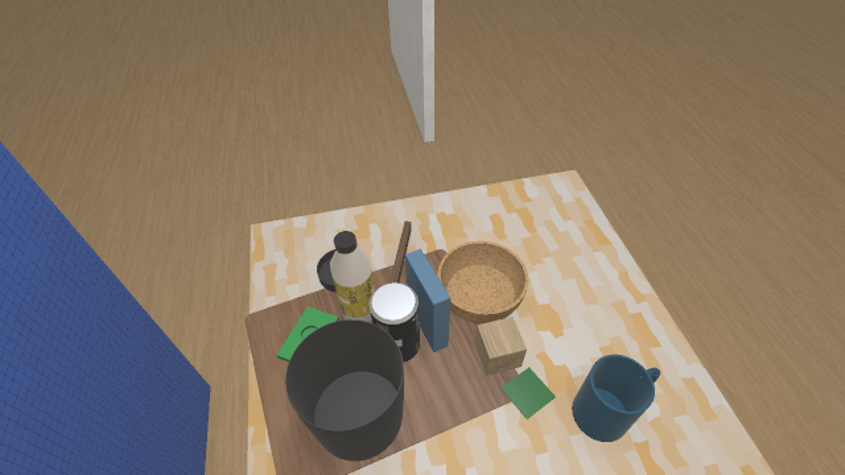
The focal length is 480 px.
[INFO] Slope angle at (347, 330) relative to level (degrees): 88
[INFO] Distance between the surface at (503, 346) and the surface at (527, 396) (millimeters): 80
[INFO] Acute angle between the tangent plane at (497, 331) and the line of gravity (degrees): 90
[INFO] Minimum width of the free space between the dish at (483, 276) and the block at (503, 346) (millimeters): 13
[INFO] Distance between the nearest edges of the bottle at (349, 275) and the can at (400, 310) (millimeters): 29
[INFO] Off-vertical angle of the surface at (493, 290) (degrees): 90
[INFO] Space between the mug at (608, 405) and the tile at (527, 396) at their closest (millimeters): 24
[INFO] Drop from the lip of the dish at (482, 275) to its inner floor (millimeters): 46
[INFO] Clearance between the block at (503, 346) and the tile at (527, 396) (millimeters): 7
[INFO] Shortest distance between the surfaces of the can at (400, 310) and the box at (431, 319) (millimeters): 9
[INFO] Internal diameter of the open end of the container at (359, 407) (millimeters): 135
